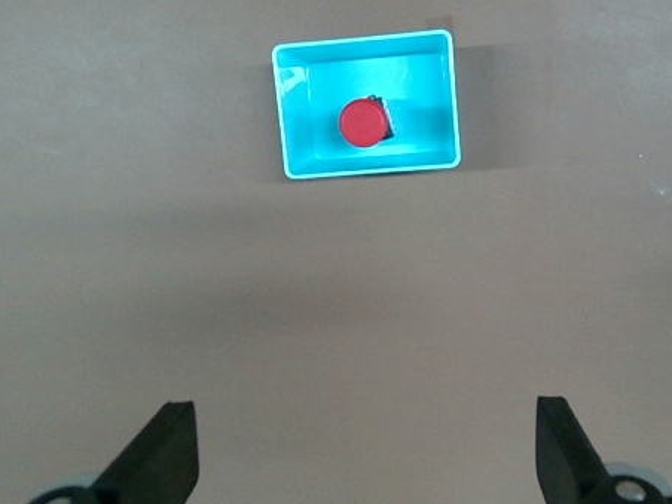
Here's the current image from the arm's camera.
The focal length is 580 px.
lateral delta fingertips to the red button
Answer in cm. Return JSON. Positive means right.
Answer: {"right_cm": -2.3}
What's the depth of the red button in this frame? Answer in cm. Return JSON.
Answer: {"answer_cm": 45.0}
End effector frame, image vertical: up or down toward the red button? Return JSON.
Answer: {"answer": "up"}
